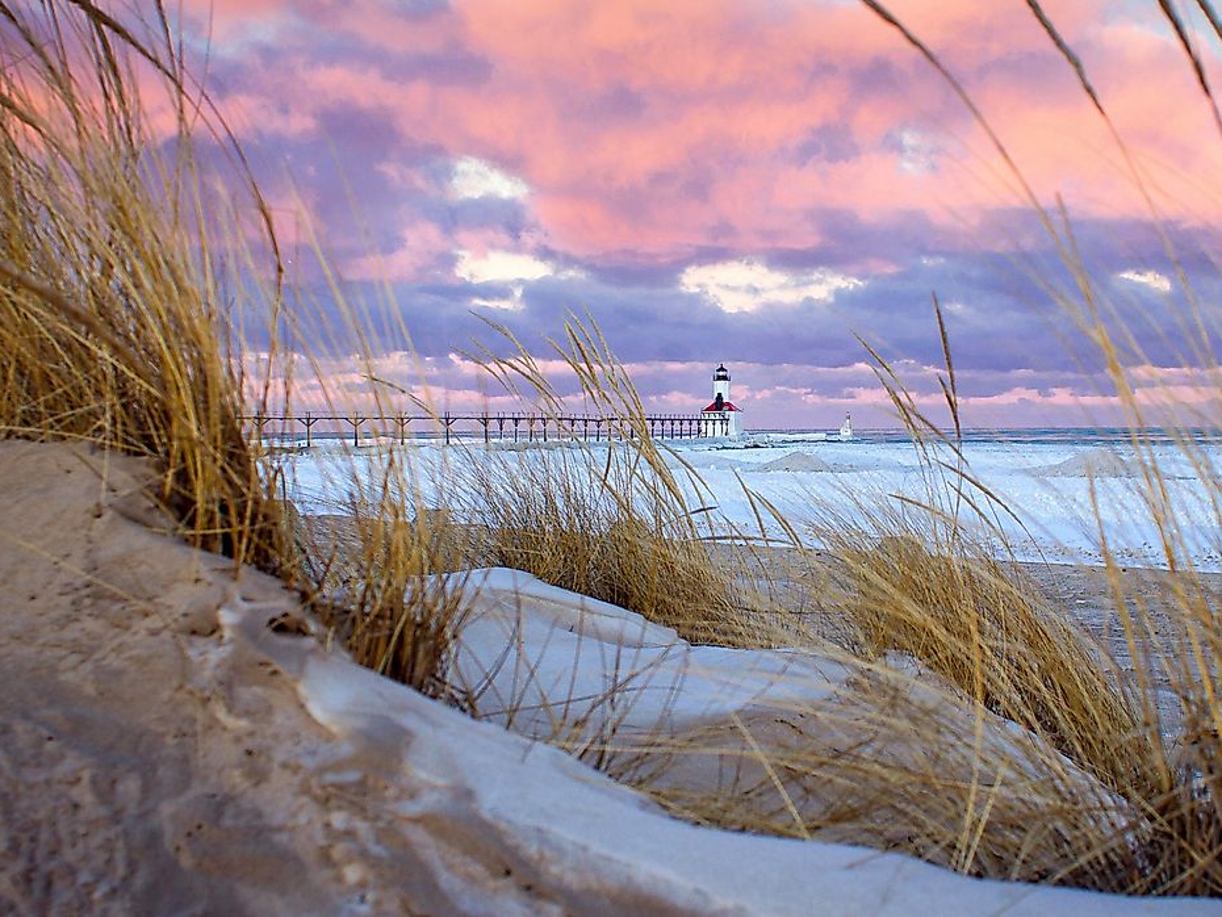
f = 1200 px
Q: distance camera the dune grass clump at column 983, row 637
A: 316.2 centimetres.
